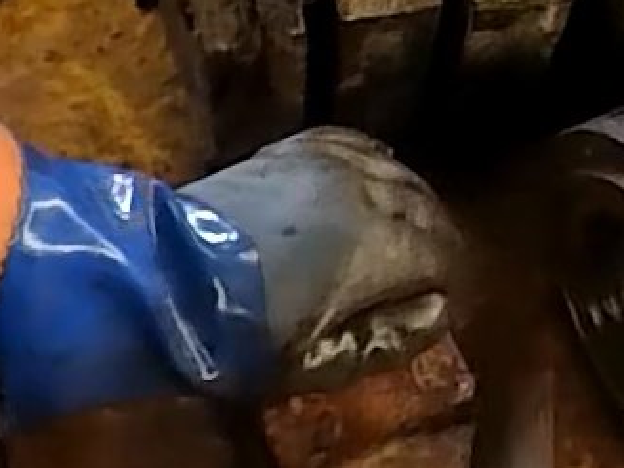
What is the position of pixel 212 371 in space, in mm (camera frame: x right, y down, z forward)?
(-38, 52, 405)

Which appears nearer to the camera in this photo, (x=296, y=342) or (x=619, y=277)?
(x=296, y=342)

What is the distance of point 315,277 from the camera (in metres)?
0.401

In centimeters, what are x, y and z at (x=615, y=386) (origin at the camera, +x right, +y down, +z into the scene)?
(17.6, 8.9, 63.5)

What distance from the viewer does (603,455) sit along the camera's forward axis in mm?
652

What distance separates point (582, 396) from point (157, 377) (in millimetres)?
335

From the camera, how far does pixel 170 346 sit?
0.390 metres

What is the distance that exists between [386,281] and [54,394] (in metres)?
0.132

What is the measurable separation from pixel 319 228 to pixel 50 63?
0.431 meters

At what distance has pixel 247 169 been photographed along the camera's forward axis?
0.439 m

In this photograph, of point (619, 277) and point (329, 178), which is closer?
point (329, 178)

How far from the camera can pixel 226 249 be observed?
407mm

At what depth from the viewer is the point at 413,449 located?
46.0 cm

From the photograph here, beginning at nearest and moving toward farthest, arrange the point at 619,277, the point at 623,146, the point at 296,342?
the point at 296,342
the point at 623,146
the point at 619,277

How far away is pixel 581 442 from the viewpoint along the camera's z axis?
2.138 feet

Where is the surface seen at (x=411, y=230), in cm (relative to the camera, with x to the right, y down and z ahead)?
(4.0, -0.2, 42.9)

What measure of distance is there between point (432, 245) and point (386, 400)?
65mm

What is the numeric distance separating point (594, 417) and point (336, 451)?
0.279 metres

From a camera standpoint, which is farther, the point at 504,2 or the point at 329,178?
the point at 504,2

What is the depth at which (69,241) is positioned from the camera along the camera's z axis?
14.52 inches

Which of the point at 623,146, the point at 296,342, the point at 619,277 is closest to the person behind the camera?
the point at 296,342

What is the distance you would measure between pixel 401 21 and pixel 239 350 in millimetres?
268

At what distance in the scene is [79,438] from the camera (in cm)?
65.4
